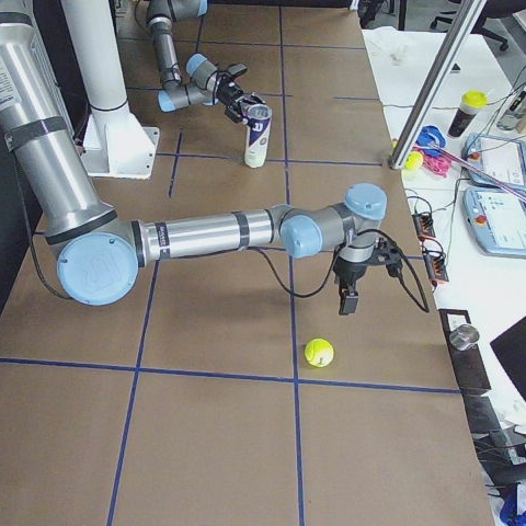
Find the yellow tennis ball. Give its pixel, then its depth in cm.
(319, 352), 98.6 cm
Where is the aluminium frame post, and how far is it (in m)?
(464, 18), 1.024 m
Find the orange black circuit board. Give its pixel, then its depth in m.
(423, 221), 1.380 m
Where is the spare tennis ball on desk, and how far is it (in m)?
(413, 160), 1.545 m
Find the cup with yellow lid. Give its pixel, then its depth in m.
(471, 101), 1.562 m
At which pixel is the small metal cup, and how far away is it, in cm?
(465, 336), 108.2 cm
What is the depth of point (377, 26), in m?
2.187
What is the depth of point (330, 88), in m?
1.712
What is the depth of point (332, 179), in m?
1.413
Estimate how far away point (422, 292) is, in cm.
114.6
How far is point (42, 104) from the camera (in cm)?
57.2
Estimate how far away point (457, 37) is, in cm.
105.3
